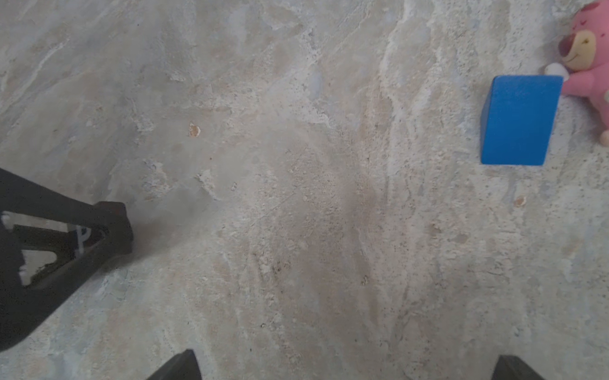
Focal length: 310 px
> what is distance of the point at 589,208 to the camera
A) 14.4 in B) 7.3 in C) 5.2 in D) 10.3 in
C
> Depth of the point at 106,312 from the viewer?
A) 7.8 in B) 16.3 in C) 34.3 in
A
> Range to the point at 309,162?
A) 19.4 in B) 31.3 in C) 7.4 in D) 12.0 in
C
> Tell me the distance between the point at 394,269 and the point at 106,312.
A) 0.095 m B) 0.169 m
B
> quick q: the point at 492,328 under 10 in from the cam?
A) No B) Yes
B
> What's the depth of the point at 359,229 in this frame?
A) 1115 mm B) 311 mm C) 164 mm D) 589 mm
C
